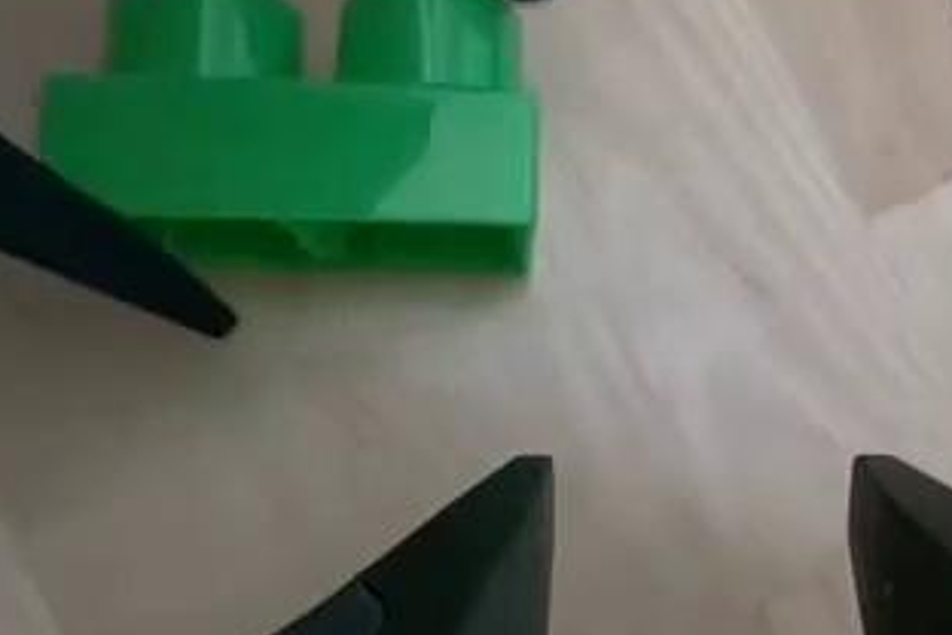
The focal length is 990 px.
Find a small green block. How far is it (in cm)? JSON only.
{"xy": [367, 172], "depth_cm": 12.9}
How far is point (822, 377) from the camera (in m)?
0.16
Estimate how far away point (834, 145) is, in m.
0.17
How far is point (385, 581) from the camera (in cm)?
7.3
